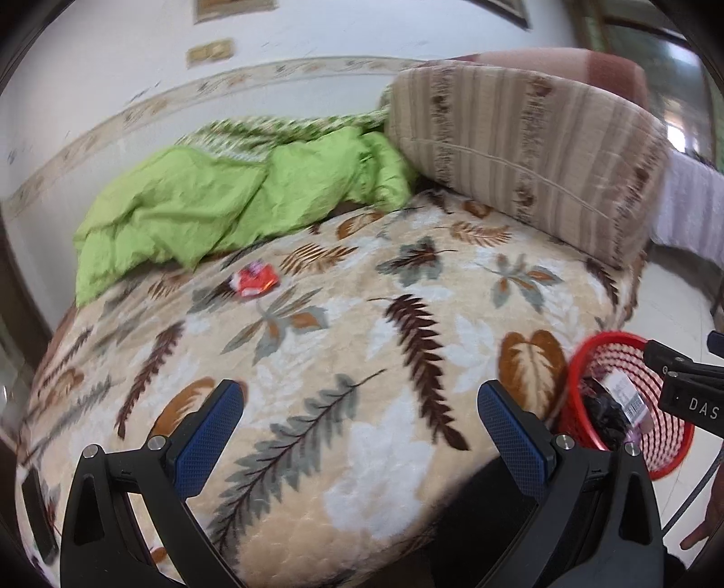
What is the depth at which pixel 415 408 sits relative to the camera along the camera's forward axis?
24.4 cm

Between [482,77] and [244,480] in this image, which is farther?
[482,77]

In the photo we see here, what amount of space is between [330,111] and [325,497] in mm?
1187

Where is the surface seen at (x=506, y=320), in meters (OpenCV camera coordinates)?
(0.182, 0.025, 0.315)

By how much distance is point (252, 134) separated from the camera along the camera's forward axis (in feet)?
2.428

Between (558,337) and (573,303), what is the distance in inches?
3.46

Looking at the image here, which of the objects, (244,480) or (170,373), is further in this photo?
(170,373)

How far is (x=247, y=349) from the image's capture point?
0.347m

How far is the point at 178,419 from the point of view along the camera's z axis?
246 mm

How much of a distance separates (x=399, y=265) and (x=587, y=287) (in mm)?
332

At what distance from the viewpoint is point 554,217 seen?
0.453 metres

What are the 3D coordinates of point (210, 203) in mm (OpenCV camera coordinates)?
(-373, -241, 584)

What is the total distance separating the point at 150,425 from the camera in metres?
0.233

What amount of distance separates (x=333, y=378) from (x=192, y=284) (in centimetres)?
42.2

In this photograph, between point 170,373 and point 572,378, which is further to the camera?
point 170,373

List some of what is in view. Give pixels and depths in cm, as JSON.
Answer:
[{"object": "green quilt", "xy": [235, 199], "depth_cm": 61.7}, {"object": "red wrapper", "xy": [254, 282], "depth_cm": 47.6}]

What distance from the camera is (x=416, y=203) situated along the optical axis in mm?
718

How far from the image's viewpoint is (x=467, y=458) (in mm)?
202
